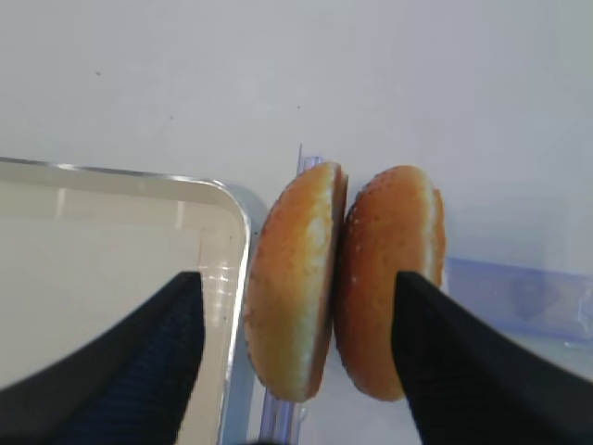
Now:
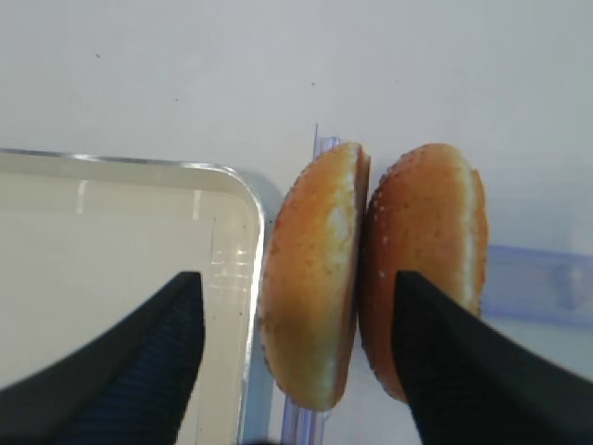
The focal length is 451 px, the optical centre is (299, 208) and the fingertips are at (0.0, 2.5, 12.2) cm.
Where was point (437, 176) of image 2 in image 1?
[404, 194]
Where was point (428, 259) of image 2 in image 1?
[394, 265]
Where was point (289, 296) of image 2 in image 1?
[272, 294]
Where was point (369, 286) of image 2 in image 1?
[343, 290]
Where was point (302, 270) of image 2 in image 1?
[284, 271]
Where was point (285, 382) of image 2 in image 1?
[266, 374]
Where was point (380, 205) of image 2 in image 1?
[355, 218]
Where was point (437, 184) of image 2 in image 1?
[404, 200]
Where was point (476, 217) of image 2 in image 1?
[436, 230]
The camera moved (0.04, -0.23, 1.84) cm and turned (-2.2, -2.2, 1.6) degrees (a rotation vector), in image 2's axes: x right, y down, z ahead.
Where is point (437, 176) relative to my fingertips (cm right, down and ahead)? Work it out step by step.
Match in image 1: (404, 194)
Lens distortion: small
Without the rotation = (404, 194) rotated by (2.2, 2.2, -1.6) degrees = (422, 173)
Disparity in x = 422 − 437 = -15 px
Pixels from centre = 422 − 299 = 123 px
Depth = (focal length × move right − pixels from centre × move ahead) ÷ disparity = (451 × 0.04 − 123 × 1.84) ÷ (-15) = (18.04 − 226.32) ÷ (-15) = -208.28 ÷ (-15) = 13.9 cm
Right of the camera = (x − centre x) × depth ÷ focal length = (437 − 299) × 13.9 ÷ 451 = 4.3 cm
Down from the camera = (y − centre y) × depth ÷ focal length = (176 − 208) × 13.9 ÷ 451 = -1.0 cm
Offset = (right, down, depth) − fingertips = (4.3, -1.0, 13.9) − (0.0, 2.5, 12.2) = (4.3, -3.5, 1.7) cm
Would the fingertips close on that exact spot? no
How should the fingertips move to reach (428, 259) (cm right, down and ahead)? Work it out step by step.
Match in image 1: (394, 265)
Lens distortion: small
Without the rotation = (394, 265) rotated by (2.2, 2.2, -1.6) degrees = (413, 245)
Disparity in x = 413 − 428 = -15 px
Pixels from centre = 413 − 299 = 114 px
Depth = (focal length × move right − pixels from centre × move ahead) ÷ disparity = (451 × 0.04 − 114 × 1.84) ÷ (-15) = (18.04 − 209.76) ÷ (-15) = -191.72 ÷ (-15) = 12.8 cm
Right of the camera = (x − centre x) × depth ÷ focal length = (428 − 299) × 12.8 ÷ 451 = 3.7 cm
Down from the camera = (y − centre y) × depth ÷ focal length = (259 − 208) × 12.8 ÷ 451 = 1.4 cm
Offset = (right, down, depth) − fingertips = (3.7, 1.4, 12.8) − (0.0, 2.5, 12.2) = (3.7, -1.1, 0.6) cm
Would the fingertips close on that exact spot? maybe
